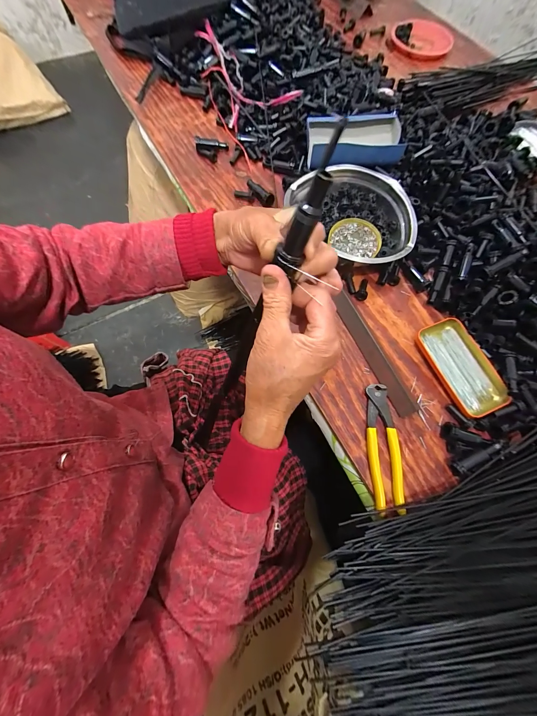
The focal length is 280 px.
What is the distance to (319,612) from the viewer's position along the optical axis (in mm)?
478

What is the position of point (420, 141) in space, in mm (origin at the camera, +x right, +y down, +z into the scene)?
(280, -400, 515)

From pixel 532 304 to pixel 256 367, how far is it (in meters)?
0.46

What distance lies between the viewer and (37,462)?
0.581 ft

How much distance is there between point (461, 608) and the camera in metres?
0.49

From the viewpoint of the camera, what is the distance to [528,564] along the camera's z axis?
19.84 inches

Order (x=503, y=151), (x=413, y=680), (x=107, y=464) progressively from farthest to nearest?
(x=503, y=151) → (x=413, y=680) → (x=107, y=464)

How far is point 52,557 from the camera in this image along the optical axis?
15.6cm

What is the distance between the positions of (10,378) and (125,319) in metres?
1.27

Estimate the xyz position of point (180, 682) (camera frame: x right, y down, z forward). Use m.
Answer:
(-0.060, 0.221, 0.190)

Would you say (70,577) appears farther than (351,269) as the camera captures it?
No

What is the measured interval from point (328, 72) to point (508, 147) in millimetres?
411

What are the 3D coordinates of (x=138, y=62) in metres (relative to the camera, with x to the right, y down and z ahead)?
(-0.318, -0.722, 0.684)

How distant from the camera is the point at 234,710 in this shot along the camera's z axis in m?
0.51

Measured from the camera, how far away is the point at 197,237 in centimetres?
30.5

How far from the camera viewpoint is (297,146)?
0.56m

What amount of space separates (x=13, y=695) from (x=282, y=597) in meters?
0.72

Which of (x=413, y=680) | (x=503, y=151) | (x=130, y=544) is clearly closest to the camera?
(x=130, y=544)

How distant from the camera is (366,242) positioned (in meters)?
0.47

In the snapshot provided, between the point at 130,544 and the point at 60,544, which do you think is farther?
the point at 130,544

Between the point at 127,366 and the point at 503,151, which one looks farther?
the point at 127,366

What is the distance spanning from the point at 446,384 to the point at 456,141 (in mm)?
447

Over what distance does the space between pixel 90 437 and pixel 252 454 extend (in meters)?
0.13
